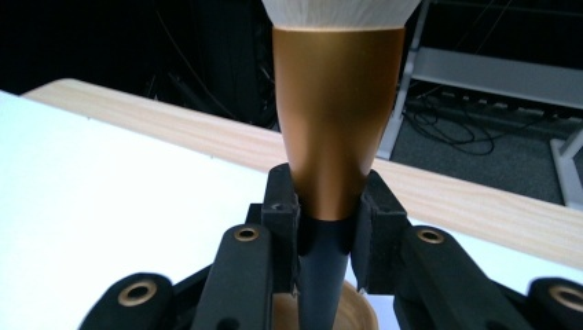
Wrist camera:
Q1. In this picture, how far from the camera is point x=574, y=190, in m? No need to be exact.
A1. 1.2 m

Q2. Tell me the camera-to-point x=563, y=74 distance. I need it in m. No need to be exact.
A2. 1.2 m

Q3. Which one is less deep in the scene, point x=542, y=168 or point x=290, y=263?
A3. point x=290, y=263

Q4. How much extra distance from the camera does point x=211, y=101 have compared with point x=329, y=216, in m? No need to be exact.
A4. 1.4 m

